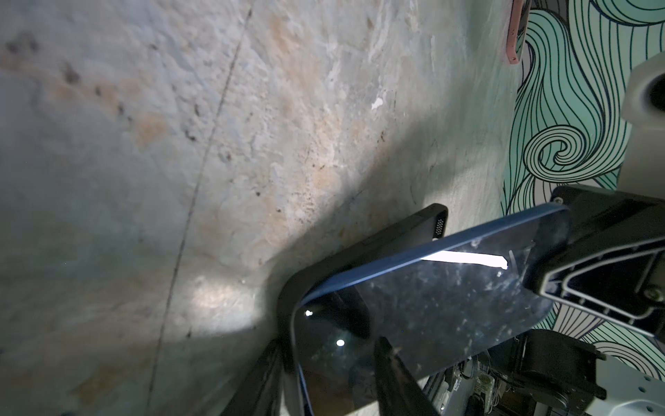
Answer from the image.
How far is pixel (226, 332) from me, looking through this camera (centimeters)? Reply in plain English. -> In camera coordinates, pixel (226, 332) has a depth of 7.9cm.
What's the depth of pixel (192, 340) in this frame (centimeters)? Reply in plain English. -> Measured from the camera, pixel (192, 340) is 7.1cm away.
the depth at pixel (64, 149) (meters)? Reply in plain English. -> The camera is separated from pixel (64, 149) by 0.047m.
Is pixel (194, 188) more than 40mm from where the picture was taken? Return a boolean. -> True
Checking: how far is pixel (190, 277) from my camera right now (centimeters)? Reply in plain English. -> From where the picture was taken, pixel (190, 277) is about 6.8cm away.
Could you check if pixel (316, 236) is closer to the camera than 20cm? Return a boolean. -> True
